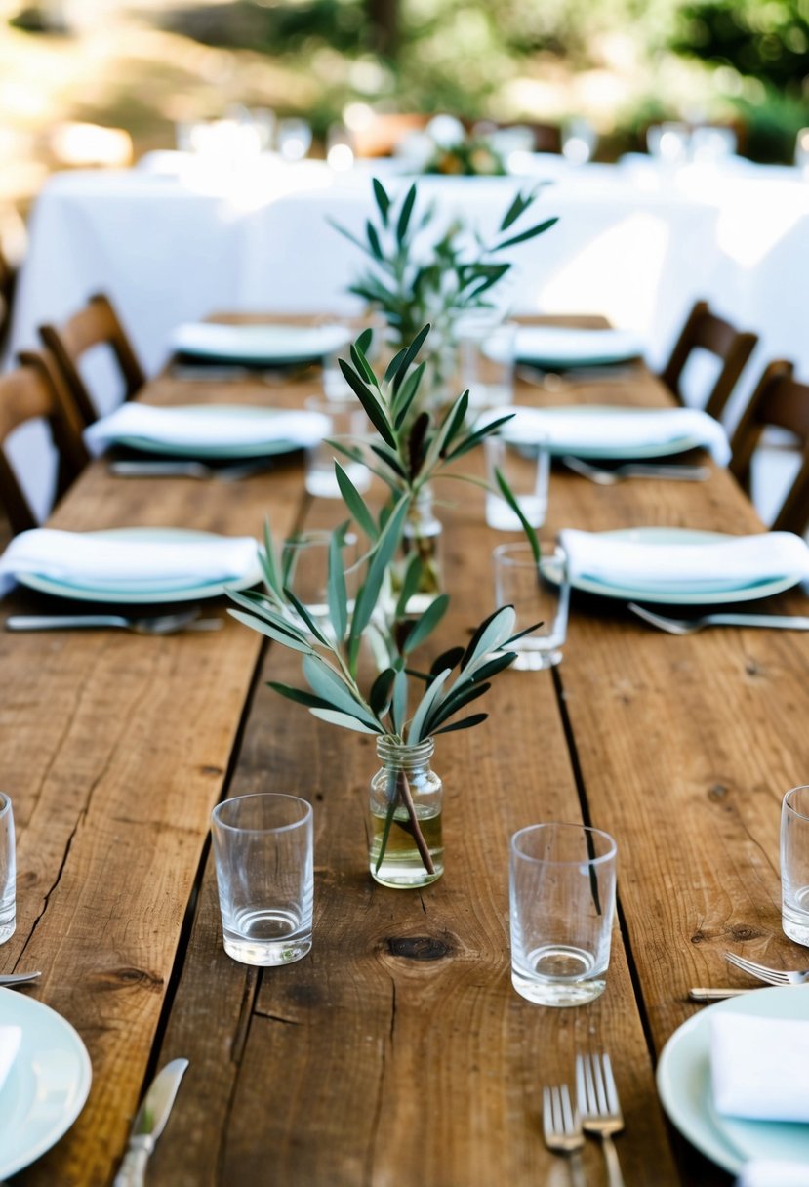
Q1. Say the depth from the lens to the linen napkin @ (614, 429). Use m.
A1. 2.58

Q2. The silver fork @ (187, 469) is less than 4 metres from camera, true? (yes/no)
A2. Yes.

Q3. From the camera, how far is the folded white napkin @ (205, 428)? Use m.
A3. 2.57

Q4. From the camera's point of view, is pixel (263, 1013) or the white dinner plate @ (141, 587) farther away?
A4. white dinner plate @ (141, 587)

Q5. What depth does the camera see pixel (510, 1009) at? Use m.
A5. 1.53

